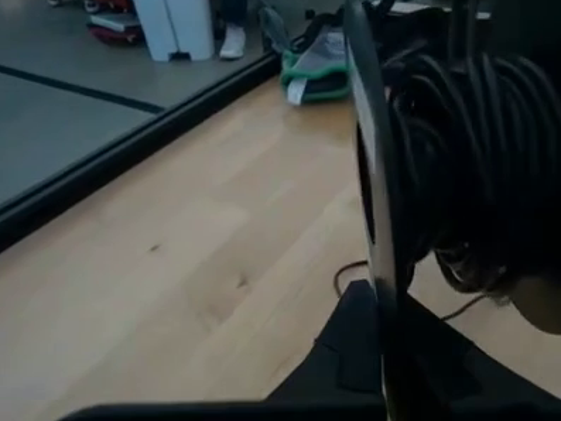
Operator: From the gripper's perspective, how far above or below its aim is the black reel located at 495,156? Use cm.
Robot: 3.9 centimeters up
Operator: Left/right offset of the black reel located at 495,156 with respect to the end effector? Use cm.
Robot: 1.9 centimeters to the right
